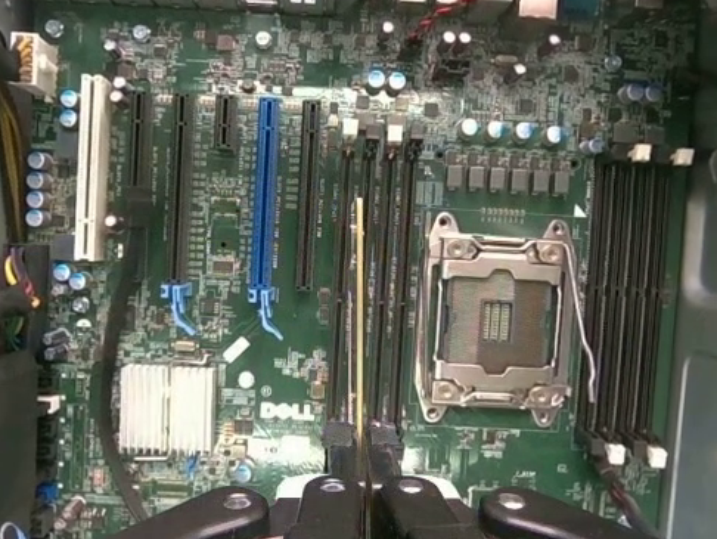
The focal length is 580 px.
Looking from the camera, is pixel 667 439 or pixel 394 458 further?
pixel 667 439

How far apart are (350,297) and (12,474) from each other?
16.6 centimetres

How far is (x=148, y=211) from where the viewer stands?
0.26 m

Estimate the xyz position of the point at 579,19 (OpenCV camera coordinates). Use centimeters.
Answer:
(10.8, -12.2, 28.7)

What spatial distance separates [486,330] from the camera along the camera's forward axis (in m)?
0.29

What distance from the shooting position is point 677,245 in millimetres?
296

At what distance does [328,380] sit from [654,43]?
231 mm

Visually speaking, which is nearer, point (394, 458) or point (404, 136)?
point (394, 458)

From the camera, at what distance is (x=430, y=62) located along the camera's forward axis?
0.28m

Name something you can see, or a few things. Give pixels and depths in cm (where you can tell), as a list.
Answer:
- ram [357, 322]
- CPU socket [494, 322]: 28.8 cm

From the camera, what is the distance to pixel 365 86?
11.06 inches

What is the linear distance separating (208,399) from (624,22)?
271 millimetres

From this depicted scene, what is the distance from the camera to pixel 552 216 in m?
0.29

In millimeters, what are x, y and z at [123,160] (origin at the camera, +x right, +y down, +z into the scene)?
(-114, -53, 275)

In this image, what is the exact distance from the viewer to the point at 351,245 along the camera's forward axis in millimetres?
277

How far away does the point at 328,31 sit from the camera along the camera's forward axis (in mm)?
279

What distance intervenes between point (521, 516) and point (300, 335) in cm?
19.4

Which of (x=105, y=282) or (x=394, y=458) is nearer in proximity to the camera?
(x=394, y=458)
